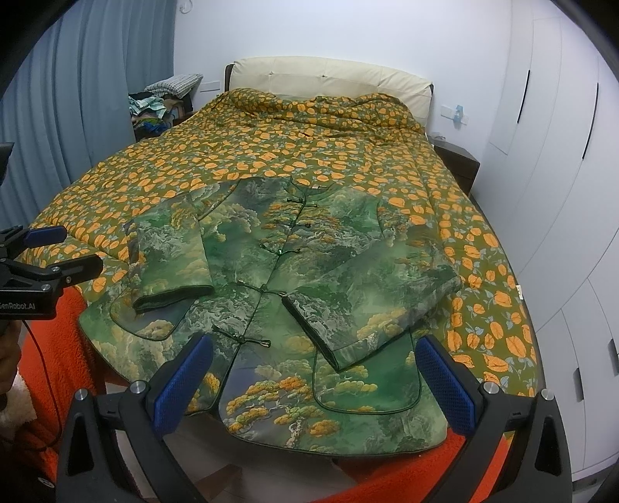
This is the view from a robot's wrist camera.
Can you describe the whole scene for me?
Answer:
A bedroom is shown with a green landscape-patterned jacket spread out at the foot of a bed with a floral cover. Blue-grey curtains hang on the left and tall white cupboards line the right. Dark robot grippers with blue pads reach in from the bottom, and part of another robot arm shows at the left edge.
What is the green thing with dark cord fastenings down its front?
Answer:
A jacket
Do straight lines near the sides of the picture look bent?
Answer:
Yes, from wide-angle lens distortion
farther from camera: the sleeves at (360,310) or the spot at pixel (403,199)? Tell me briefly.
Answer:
The spot at pixel (403,199) sits farther back.
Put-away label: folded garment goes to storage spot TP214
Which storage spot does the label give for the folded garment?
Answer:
The label gives storage spot TP214.
